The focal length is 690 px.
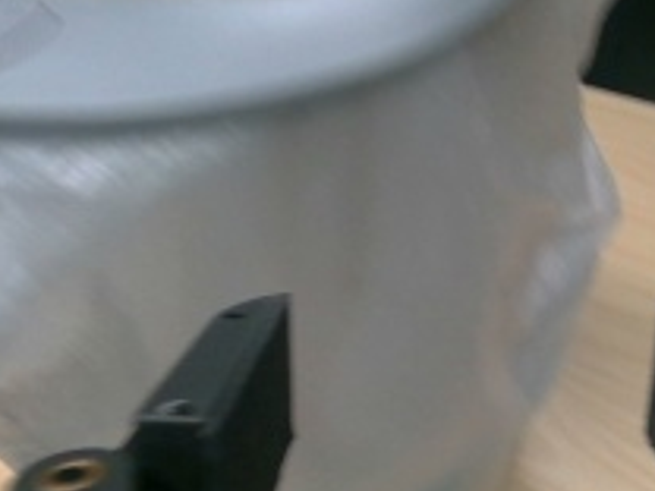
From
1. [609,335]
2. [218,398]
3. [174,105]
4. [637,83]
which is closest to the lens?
[218,398]

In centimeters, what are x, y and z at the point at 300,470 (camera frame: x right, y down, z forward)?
(-0.7, 5.9, 17.9)

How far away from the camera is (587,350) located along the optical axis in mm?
370

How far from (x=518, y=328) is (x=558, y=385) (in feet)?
0.567

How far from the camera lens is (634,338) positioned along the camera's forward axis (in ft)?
1.218

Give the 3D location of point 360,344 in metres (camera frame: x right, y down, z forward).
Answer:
(0.008, 0.023, 0.160)

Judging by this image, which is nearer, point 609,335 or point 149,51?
point 149,51

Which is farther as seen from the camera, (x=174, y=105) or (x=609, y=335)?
(x=609, y=335)

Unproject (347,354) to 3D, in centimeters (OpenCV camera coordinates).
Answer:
(0.5, 2.6, 16.0)

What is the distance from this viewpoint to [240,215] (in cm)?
13.2

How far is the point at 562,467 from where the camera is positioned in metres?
0.317

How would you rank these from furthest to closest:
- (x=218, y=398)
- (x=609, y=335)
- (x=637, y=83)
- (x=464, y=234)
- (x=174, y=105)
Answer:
(x=637, y=83) > (x=609, y=335) > (x=464, y=234) > (x=174, y=105) > (x=218, y=398)

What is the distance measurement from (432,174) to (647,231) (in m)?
0.354

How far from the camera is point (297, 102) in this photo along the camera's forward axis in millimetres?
121

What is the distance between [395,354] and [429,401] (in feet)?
0.078

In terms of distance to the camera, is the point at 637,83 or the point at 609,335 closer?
the point at 609,335

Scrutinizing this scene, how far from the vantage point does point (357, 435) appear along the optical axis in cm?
17.7

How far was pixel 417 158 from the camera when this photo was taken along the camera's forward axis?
0.141 m

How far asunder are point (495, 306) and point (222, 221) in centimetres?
8.4

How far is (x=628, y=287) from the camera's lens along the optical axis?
1.320 feet

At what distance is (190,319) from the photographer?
5.63 inches

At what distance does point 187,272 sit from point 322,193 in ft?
0.100
